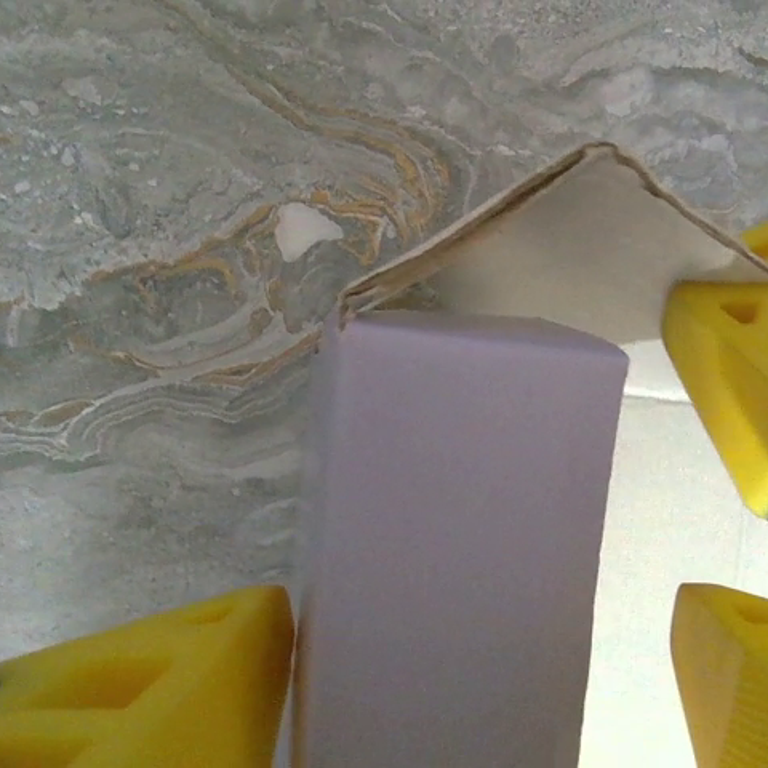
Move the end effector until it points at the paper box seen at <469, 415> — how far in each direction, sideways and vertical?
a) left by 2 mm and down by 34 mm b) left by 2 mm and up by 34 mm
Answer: b
